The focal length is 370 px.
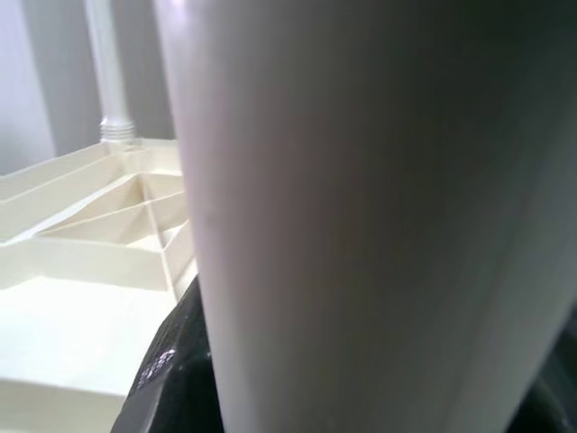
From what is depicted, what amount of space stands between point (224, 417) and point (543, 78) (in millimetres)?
71

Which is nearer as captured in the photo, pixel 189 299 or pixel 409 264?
pixel 409 264

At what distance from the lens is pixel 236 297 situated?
5.9cm

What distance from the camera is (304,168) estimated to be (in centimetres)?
4.9

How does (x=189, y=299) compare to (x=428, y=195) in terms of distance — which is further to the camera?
(x=189, y=299)

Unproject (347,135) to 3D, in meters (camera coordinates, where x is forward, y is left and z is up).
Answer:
(0.046, -0.007, 0.010)

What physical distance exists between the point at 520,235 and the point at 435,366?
0.96 inches

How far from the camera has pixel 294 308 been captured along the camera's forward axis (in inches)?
2.18

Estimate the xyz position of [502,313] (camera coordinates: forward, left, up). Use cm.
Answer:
(5.7, -3.3, -1.6)

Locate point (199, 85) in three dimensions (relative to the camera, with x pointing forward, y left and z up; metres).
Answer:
(0.051, 0.013, 0.018)

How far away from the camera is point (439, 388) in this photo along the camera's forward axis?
61 millimetres

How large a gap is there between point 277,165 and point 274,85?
0.010 meters

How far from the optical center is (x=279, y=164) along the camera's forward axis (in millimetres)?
49

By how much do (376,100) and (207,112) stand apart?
0.024 meters

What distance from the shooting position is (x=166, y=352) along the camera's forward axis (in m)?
0.062

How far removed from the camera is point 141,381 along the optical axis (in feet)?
0.198

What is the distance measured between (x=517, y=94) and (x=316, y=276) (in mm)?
35

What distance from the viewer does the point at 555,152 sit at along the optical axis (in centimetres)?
4.8

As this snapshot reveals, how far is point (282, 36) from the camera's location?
0.043 m

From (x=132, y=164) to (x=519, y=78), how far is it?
0.495 meters

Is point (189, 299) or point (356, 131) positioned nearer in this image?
point (356, 131)
